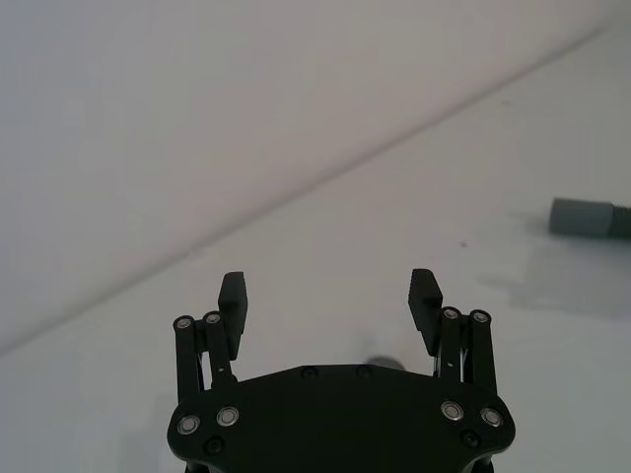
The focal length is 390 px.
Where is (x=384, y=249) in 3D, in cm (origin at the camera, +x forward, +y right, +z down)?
(38.2, 6.6, 1.9)

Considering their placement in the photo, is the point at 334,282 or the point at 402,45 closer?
the point at 334,282

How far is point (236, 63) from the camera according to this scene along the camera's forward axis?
1.222ft

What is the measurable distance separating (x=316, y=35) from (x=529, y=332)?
13.35 inches

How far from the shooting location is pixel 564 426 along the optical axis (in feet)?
0.740

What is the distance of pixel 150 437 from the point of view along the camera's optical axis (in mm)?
274

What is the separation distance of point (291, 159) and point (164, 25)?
18.9 cm

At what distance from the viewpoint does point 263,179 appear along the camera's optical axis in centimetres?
45.3

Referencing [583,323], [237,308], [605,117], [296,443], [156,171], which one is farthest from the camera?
[605,117]

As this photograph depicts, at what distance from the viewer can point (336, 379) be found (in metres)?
0.110

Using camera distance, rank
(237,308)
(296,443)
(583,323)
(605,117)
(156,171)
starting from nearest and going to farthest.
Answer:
(296,443) < (237,308) < (583,323) < (156,171) < (605,117)

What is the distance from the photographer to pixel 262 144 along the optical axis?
1.410 ft

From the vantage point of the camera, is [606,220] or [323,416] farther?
[606,220]

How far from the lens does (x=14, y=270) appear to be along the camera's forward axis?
34.8cm

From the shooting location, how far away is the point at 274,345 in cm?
30.9

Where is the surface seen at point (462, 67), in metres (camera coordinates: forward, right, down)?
(0.557, 0.210, -0.235)

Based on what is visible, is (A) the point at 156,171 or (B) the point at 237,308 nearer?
(B) the point at 237,308

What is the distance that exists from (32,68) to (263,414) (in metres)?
0.329

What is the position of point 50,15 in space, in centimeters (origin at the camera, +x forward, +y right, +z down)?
(29.0, -20.1, -16.2)

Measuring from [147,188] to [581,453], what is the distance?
0.392 meters

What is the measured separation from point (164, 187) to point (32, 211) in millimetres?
112

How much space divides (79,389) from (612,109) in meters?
0.741

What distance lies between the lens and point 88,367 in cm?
33.0
